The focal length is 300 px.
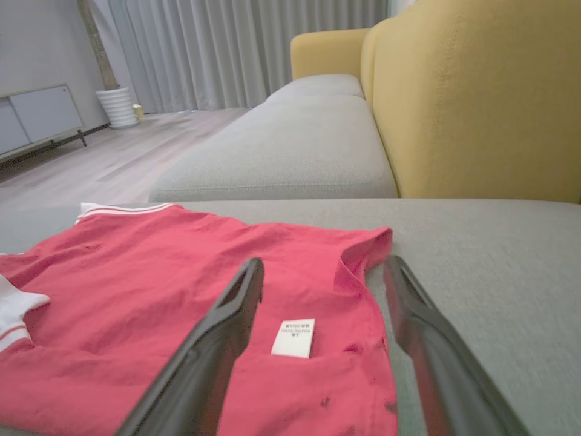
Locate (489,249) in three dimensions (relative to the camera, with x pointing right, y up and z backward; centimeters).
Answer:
(20.9, -3.3, -29.0)

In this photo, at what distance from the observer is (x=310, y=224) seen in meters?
0.37

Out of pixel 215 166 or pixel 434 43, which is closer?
pixel 434 43

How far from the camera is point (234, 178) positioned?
66.2 cm

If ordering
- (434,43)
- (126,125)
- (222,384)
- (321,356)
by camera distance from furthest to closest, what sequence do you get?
(126,125), (434,43), (321,356), (222,384)

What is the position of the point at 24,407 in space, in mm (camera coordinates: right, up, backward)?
(-172, -122, -189)

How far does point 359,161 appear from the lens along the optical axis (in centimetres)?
66.8

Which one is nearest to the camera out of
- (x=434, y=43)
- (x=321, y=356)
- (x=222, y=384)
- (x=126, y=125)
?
(x=222, y=384)

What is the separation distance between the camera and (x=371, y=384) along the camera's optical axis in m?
0.17

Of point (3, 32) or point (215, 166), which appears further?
point (3, 32)

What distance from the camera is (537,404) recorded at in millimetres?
157

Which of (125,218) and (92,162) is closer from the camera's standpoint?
(125,218)

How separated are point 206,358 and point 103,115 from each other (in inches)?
160.33

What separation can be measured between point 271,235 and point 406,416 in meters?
0.21

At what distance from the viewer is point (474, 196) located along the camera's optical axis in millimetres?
507

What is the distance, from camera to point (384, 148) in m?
0.87

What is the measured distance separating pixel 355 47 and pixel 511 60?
245.5 cm

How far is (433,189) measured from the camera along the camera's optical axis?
0.54 meters

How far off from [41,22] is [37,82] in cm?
55.2

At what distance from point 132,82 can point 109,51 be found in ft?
1.46

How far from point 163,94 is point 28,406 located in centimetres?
439.1

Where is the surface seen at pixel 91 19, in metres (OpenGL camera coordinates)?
(-1.918, 1.916, -3.103)

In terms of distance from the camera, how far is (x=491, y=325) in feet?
0.69
